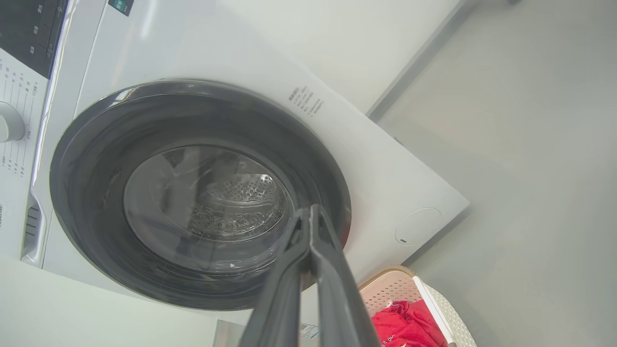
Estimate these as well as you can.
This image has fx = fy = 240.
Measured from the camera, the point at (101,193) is 0.359 m away.
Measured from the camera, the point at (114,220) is 0.389 m away.
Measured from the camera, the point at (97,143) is 0.311 m away.
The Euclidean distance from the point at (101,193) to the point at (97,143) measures 0.088 m.
